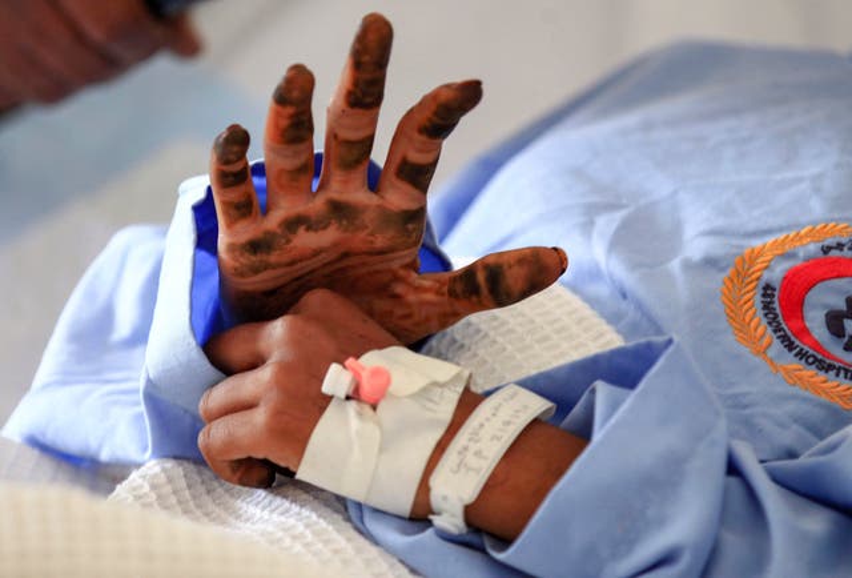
Operator: What's the depth to the white adhesive tape near (384, 430) (centimeters)?
Robot: 53.5 centimetres.
Operator: Is the width of the white adhesive tape near (384, 430) above 8 centimetres?
Robot: Nope
